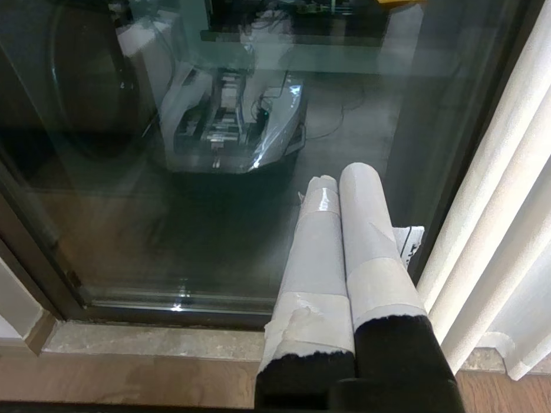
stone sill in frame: yes
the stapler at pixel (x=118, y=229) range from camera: not in the image
